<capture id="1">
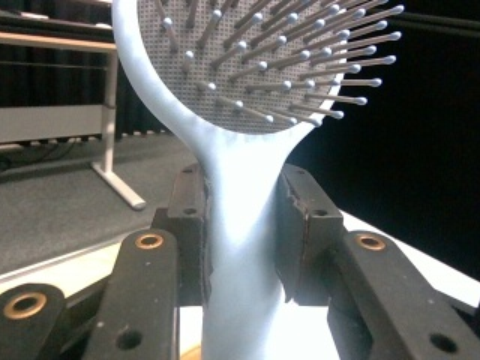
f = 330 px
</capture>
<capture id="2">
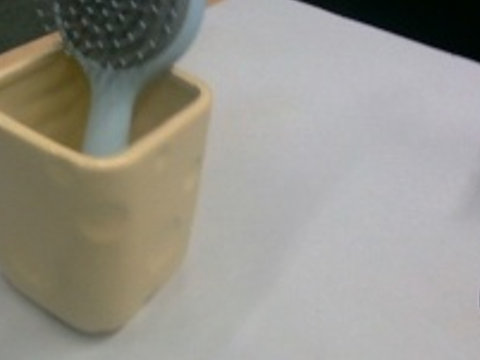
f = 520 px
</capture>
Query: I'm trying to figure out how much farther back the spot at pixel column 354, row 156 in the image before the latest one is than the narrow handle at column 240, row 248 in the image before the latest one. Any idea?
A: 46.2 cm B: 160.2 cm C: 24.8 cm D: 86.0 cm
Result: D: 86.0 cm
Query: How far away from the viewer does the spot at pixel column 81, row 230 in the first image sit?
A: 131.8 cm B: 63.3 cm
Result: A: 131.8 cm
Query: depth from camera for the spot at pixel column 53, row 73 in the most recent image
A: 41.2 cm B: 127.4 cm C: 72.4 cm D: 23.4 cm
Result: D: 23.4 cm
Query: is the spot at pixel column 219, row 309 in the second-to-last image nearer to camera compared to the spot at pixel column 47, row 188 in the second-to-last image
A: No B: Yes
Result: B: Yes
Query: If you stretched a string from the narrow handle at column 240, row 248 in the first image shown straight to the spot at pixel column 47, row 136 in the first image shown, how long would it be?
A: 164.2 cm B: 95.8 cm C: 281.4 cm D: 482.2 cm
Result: A: 164.2 cm
